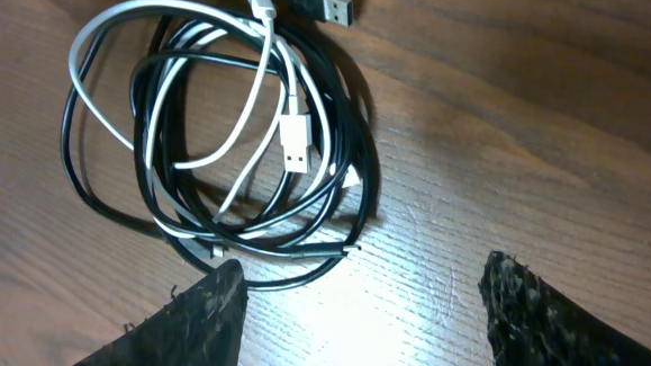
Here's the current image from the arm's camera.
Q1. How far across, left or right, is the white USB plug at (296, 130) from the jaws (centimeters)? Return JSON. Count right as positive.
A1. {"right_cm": -2.7}

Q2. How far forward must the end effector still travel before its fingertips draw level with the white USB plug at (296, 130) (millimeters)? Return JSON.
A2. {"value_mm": 80}

